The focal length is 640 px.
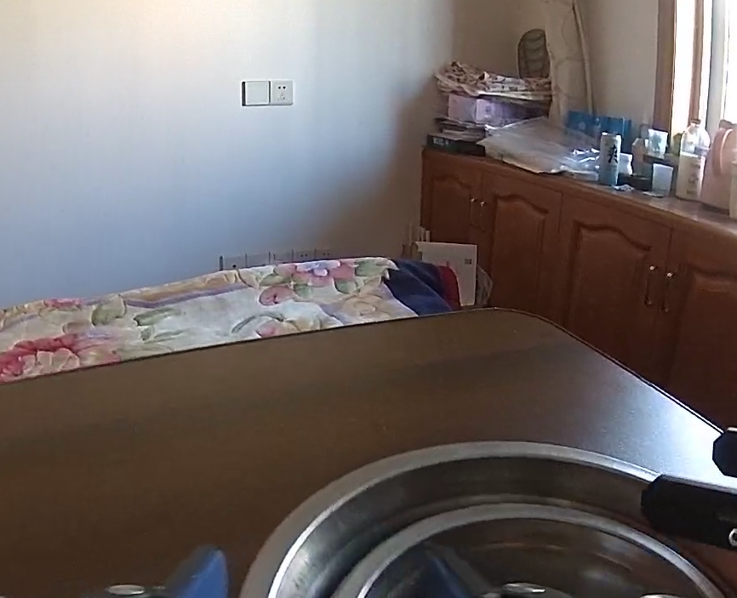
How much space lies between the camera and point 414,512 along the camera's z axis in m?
0.188

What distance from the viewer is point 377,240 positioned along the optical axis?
2.314 metres

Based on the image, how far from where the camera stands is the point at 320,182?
2.163 meters

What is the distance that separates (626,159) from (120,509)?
1689 mm

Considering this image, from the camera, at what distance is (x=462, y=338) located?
18.13 inches

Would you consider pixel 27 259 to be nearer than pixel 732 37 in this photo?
No

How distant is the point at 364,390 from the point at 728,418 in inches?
45.04

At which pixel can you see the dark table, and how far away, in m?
(25, 470), 0.279 m

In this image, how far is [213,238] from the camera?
6.766 ft

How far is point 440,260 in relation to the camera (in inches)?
83.05

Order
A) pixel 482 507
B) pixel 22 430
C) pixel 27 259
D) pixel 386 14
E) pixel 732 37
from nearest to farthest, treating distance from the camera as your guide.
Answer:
pixel 482 507, pixel 22 430, pixel 732 37, pixel 27 259, pixel 386 14

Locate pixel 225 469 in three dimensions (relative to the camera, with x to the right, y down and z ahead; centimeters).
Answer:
(-6.9, 8.2, 29.4)

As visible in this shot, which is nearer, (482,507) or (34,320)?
(482,507)

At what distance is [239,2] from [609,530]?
80.09 inches

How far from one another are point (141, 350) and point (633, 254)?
1119 millimetres

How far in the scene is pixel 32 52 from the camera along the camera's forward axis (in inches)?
64.58

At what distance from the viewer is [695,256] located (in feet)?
4.176

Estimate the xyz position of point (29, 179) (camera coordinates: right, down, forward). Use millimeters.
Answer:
(-1027, -408, 1748)
